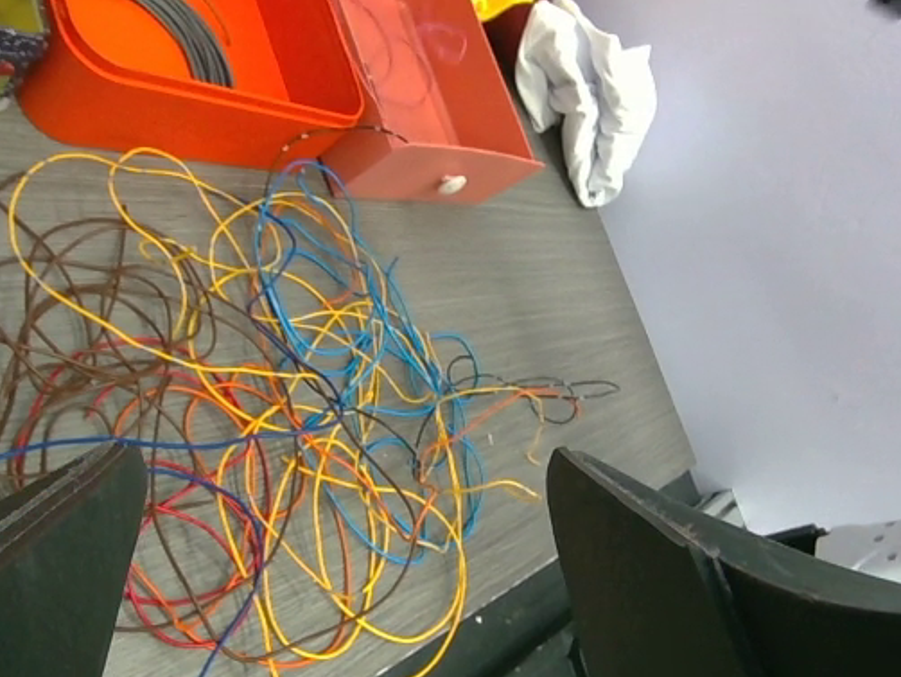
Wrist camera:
Tell me the gap between the fingertips and the orange tray at pixel column 113, row 88.

0.240 m

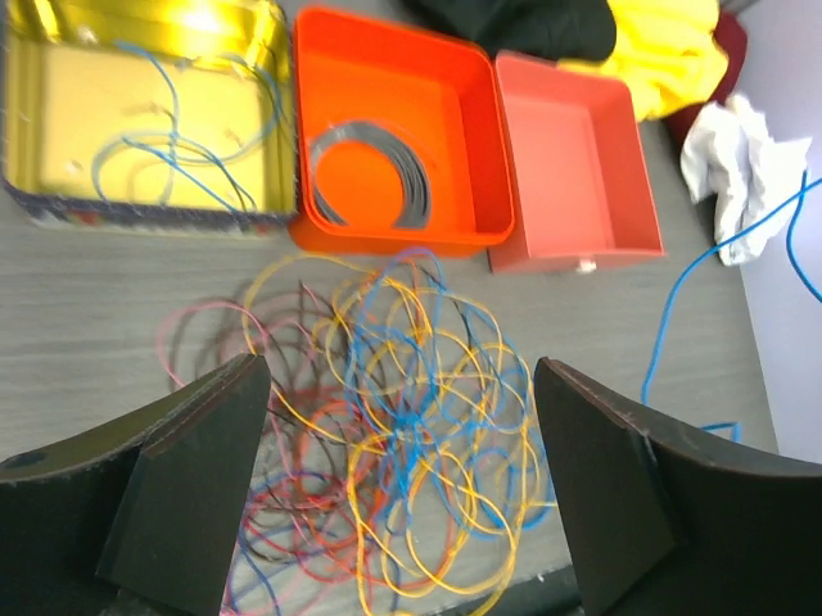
Tell me the gap between the fingertips and the grey coil at pixel column 357, row 131.

0.342 m

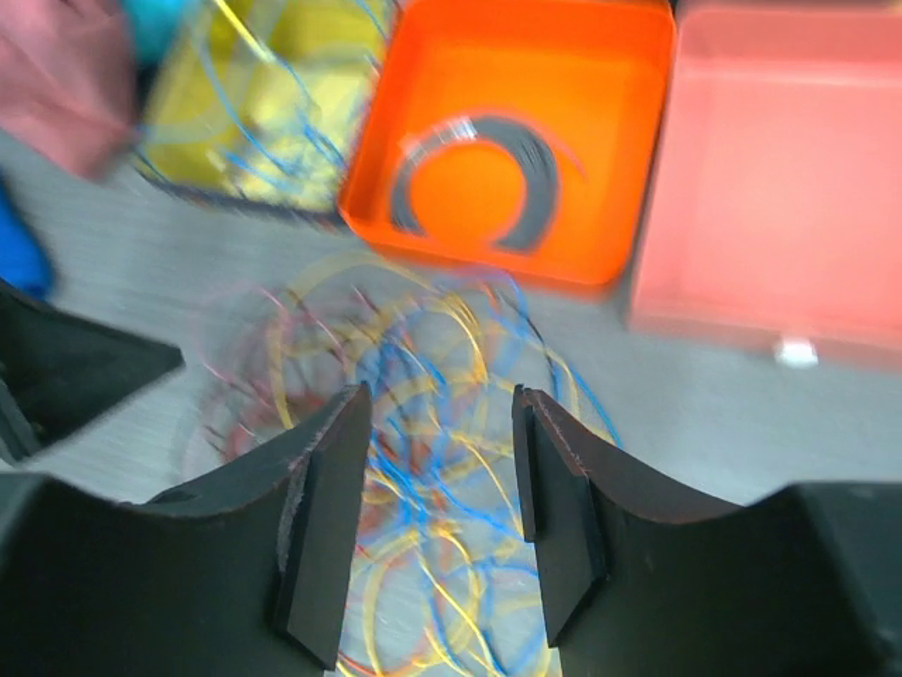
Tell me the gap between the fingertips and the orange tray at pixel column 574, row 69.

0.346 m

